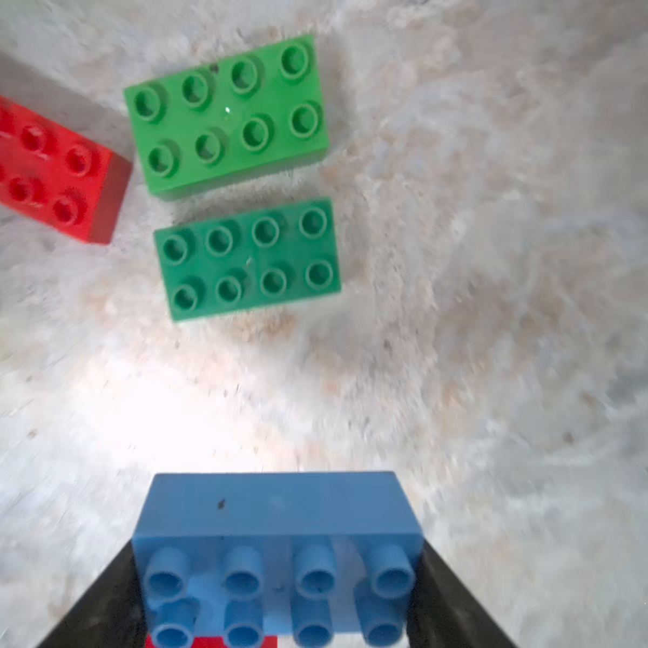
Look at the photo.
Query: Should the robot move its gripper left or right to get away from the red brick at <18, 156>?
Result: right
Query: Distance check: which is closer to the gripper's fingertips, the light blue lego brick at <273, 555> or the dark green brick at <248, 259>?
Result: the light blue lego brick
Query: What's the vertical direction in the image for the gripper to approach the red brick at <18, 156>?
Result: up
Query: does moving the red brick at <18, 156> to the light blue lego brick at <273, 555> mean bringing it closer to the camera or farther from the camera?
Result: closer
